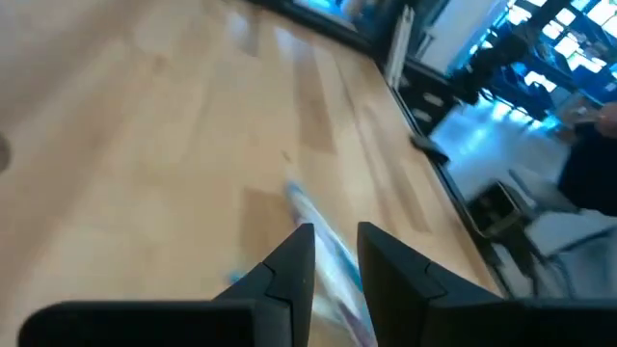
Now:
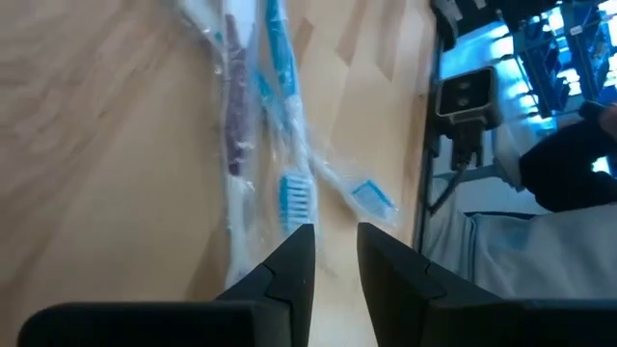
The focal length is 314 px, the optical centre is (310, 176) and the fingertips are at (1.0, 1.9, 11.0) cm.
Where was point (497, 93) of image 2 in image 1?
[517, 196]
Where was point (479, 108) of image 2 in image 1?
[510, 215]
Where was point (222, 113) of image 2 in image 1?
out of view
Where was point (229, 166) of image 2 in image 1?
out of view
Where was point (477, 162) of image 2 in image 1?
[539, 259]
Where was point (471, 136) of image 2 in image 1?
[518, 238]
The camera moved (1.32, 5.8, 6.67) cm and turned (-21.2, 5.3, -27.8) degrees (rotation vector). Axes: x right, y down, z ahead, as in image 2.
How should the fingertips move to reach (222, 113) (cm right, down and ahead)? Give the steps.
Same point in image 1: out of view, so can't triangulate
Estimated depth: about 12.1 cm
Right of the camera = (x - centre x) * depth / focal length = (222 - 310) * 12.1 / 314 = -3.4 cm
Down from the camera = (y - centre y) * depth / focal length = (113 - 176) * 12.1 / 314 = -2.4 cm
Offset = (right, down, depth) - fingertips = (-3.4, -2.4, 12.1) - (1.0, 1.9, 11.0) = (-4.4, -4.3, 1.1) cm
Would the fingertips close on that exact spot? no
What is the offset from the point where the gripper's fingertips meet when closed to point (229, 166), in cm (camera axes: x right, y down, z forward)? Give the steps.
Same point in image 1: out of view, so can't triangulate
Estimated depth: about 12.1 cm
Right of the camera = (x - centre x) * depth / focal length = (229 - 310) * 12.1 / 314 = -3.1 cm
Down from the camera = (y - centre y) * depth / focal length = (166 - 176) * 12.1 / 314 = -0.4 cm
Offset = (right, down, depth) - fingertips = (-3.1, -0.4, 12.1) - (1.0, 1.9, 11.0) = (-4.1, -2.3, 1.1) cm
Would the fingertips close on that exact spot? no
